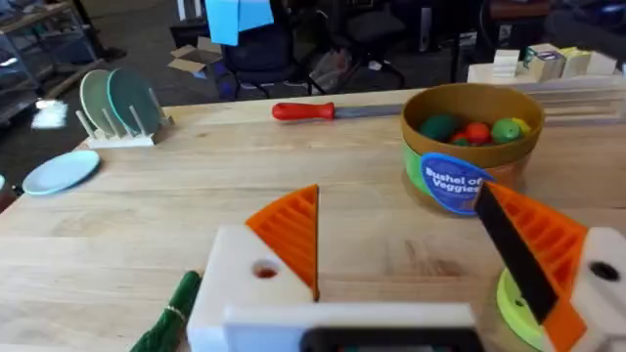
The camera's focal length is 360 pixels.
<question>What is the depth value of the light blue plate at (x=60, y=171)?</question>
<answer>~59.1 cm</answer>
<question>Does the surface at (x=561, y=151) lie farther from the camera than the dish rack at (x=123, y=141)?</question>
<answer>no</answer>
<question>which one closer to camera, the surface at (x=38, y=132) or the surface at (x=425, y=105)?</question>
<answer>the surface at (x=425, y=105)</answer>
<question>Is the surface at (x=319, y=266) set back farther from the camera than the surface at (x=164, y=154)?</question>
<answer>no</answer>
<question>Which of the surface at (x=580, y=174) and the surface at (x=118, y=161) is at the front, depth-wise?</question>
<answer>the surface at (x=580, y=174)</answer>
<question>Estimate the true distance between the surface at (x=164, y=154) and the dish rack at (x=123, y=141).</question>
<answer>~9.9 cm</answer>
